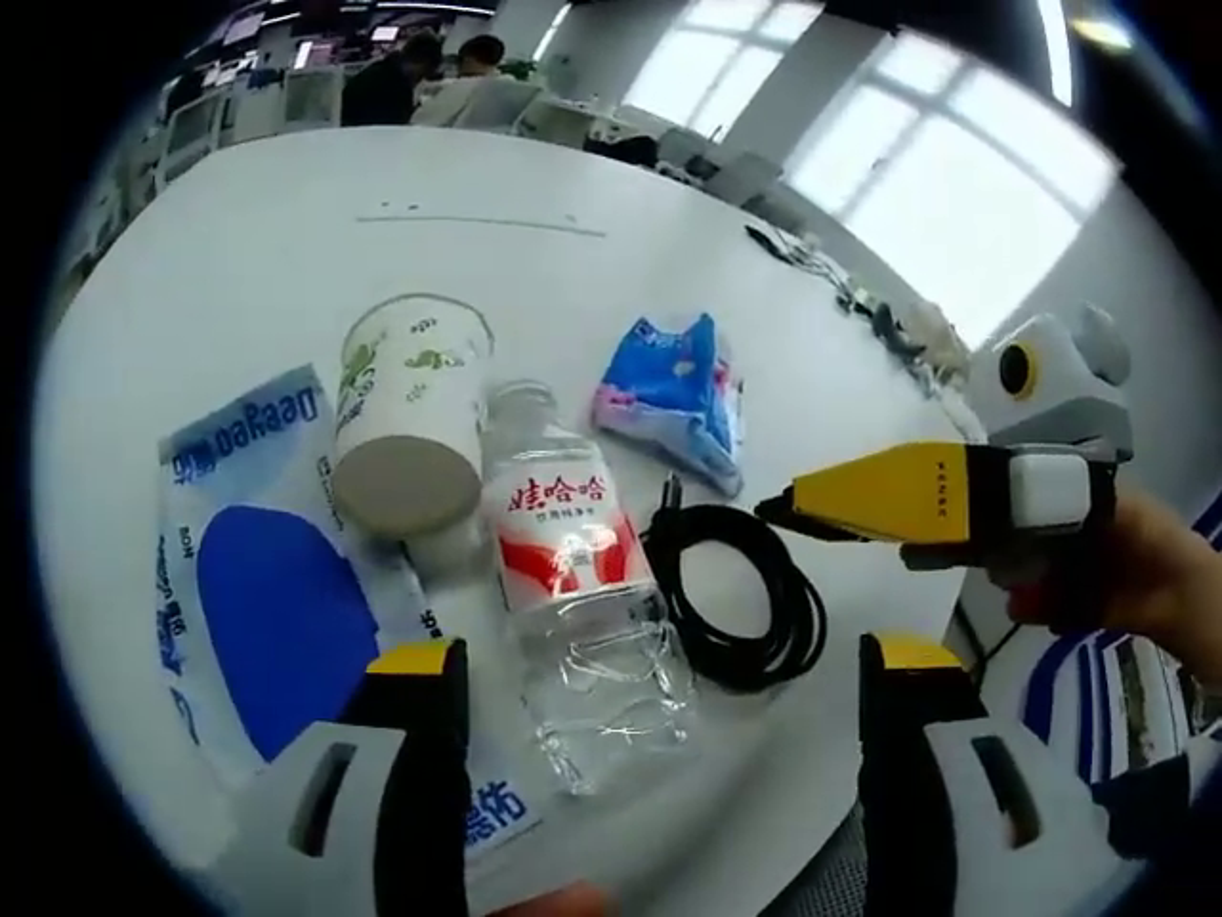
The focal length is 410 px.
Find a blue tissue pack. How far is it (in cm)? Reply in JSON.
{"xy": [674, 386], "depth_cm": 26.9}
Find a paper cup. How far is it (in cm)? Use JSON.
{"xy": [405, 411], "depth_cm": 10.6}
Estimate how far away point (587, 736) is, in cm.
13.6
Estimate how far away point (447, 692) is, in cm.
7.3
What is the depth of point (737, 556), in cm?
23.1
